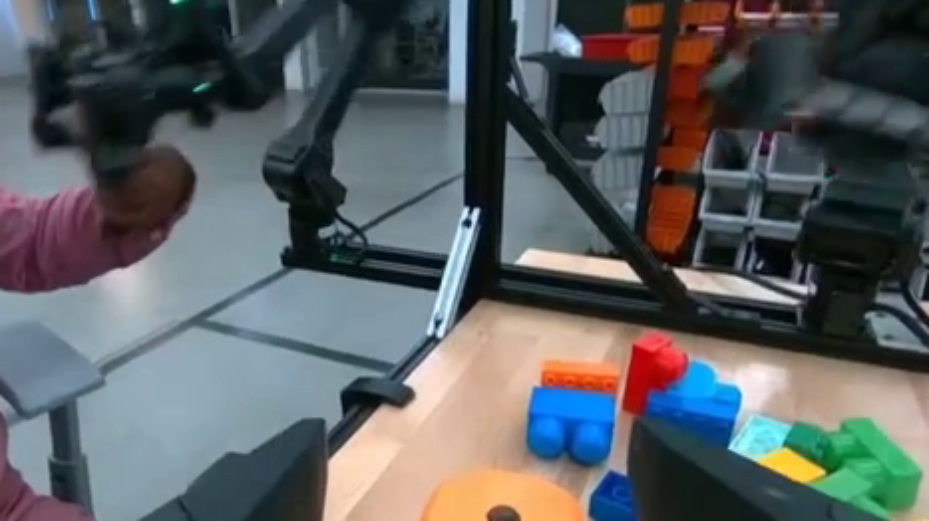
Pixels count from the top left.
[request] Relative to the photo, should the blue block located at (571, 412) be pushed down or up so it arrives at the green block located at (894, 496)?
[a] up
[b] down
[reply] [b]
[request] Which side of the image would the blue block located at (571, 412) move toward on its way to the green block located at (894, 496), the left or the right?
[a] left
[b] right
[reply] [b]
[request] Does the blue block located at (571, 412) have a width below 0.03 metres?
[a] No
[b] Yes
[reply] [a]
